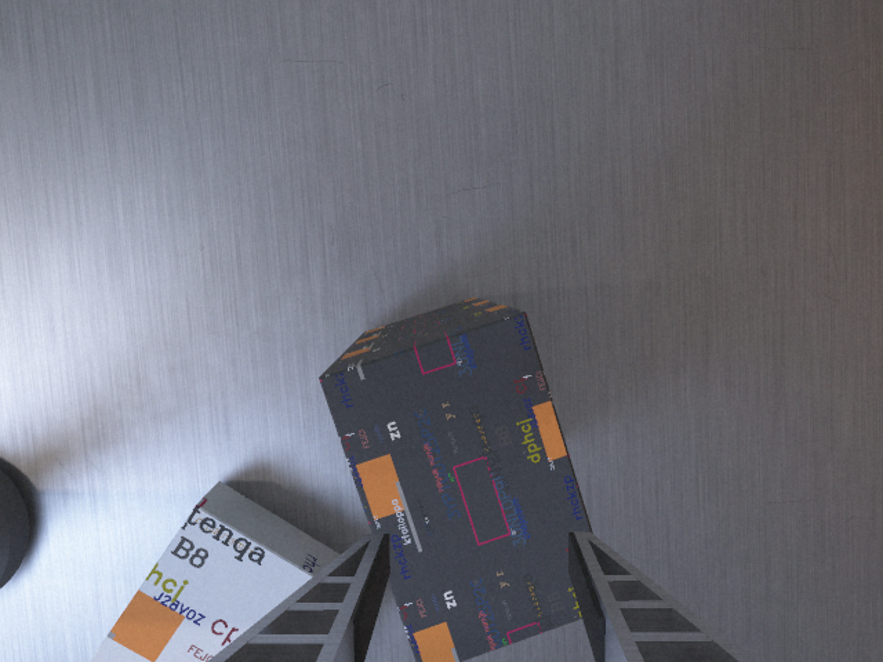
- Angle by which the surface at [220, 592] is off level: 0°
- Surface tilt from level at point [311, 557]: 90°
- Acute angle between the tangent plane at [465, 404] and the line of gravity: 90°
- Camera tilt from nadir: 5°
